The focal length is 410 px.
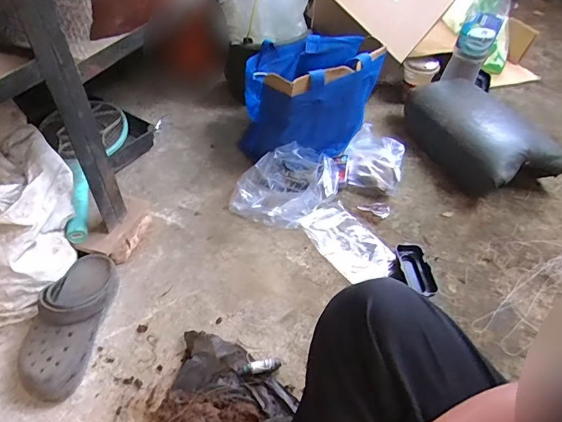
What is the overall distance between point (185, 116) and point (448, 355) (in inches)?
36.63

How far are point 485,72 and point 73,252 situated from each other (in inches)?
46.75

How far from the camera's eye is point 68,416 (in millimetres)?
583

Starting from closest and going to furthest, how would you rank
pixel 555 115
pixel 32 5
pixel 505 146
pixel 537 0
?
pixel 32 5, pixel 505 146, pixel 555 115, pixel 537 0

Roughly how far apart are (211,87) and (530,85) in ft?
2.947

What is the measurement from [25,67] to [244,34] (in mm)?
598

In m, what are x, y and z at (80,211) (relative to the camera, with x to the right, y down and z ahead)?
(-0.370, 0.001, 0.740)

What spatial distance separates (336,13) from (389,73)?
203 millimetres

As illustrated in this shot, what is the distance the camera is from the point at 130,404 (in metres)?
0.601

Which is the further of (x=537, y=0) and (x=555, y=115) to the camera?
(x=537, y=0)

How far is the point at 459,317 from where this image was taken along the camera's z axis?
71.6 centimetres

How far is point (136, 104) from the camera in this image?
1.198 metres

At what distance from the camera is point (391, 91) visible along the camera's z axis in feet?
3.541

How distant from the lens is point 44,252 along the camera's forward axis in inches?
26.17

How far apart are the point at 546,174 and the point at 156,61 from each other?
0.988 meters

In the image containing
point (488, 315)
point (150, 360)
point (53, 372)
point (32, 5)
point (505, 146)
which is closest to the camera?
point (32, 5)

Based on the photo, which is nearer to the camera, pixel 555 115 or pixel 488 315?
pixel 488 315

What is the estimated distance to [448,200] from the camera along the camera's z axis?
0.906 meters

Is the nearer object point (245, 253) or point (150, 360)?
point (150, 360)

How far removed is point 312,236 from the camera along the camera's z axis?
821 millimetres

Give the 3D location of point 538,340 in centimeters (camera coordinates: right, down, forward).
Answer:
(42.6, 21.4, 70.1)

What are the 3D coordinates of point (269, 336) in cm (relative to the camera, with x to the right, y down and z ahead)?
(-1.9, 20.9, 68.1)

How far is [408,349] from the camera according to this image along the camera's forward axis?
41.9cm
